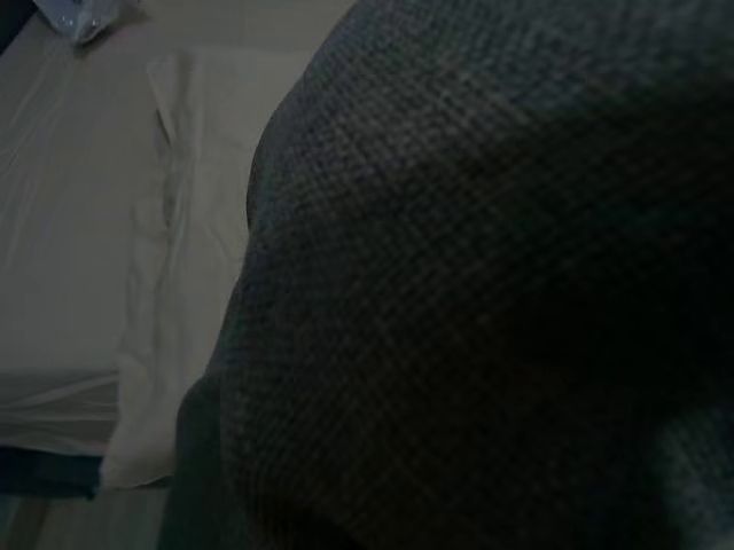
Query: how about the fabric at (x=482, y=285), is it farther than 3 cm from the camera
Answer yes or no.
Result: yes
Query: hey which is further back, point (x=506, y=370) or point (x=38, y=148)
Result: I think point (x=38, y=148).
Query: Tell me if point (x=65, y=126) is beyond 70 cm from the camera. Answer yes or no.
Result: no
